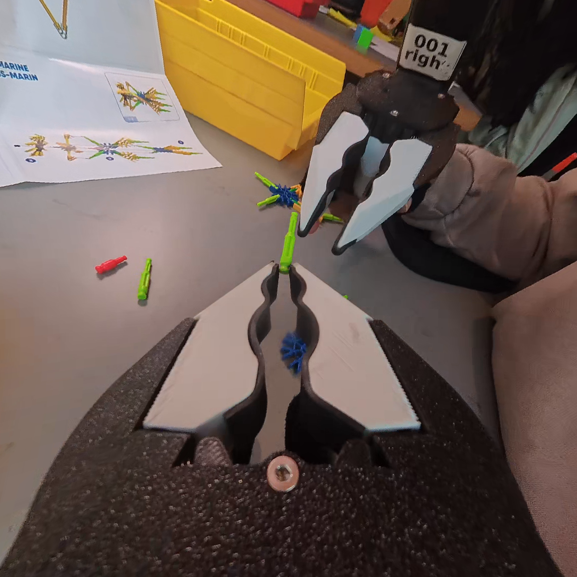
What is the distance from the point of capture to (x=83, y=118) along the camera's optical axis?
296mm

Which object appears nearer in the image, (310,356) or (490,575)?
(490,575)

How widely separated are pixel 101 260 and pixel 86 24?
0.872ft

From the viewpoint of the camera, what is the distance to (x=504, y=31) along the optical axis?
790 millimetres

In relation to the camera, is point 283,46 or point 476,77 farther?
point 476,77

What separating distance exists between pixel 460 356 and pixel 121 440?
0.954 ft

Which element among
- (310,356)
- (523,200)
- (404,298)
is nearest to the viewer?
(310,356)

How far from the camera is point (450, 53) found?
190 millimetres

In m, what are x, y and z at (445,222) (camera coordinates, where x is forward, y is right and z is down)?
(0.331, 0.185, -0.076)

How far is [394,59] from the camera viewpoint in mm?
692

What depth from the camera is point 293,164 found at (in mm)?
413

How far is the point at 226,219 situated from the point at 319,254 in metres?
0.102

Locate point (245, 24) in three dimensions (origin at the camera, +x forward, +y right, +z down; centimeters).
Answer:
(47.8, -7.1, -43.6)

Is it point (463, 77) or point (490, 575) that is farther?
point (463, 77)

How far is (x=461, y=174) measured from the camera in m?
0.301

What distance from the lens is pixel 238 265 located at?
9.83 inches

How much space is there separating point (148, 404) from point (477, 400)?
0.884 ft

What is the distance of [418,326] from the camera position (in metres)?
0.274

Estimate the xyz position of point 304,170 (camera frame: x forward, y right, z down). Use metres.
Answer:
(0.413, 0.024, -0.169)

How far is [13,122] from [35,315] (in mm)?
218

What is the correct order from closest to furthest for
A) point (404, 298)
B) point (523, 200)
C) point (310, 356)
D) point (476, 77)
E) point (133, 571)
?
point (133, 571) < point (310, 356) < point (404, 298) < point (523, 200) < point (476, 77)

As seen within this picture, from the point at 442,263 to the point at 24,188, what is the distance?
41.5cm

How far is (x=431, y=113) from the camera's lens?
0.659ft
